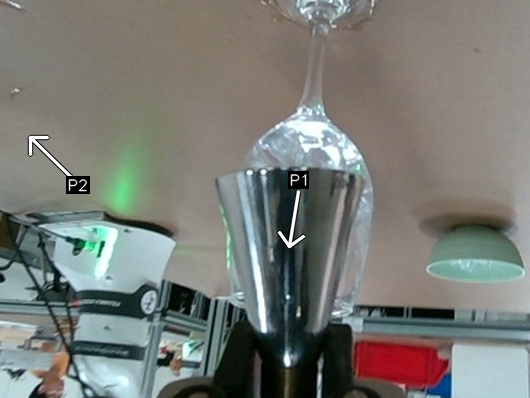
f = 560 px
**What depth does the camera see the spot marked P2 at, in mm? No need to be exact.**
about 647 mm

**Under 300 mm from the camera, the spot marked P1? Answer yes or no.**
yes

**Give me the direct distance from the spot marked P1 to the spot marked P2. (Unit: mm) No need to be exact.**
about 574 mm

